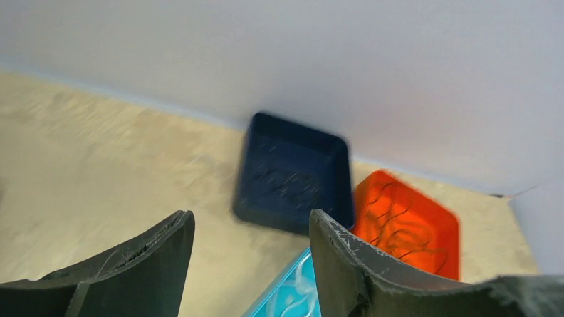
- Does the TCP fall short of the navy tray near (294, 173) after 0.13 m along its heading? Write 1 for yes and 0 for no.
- 1
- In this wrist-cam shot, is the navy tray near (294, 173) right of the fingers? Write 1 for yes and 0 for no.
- 1
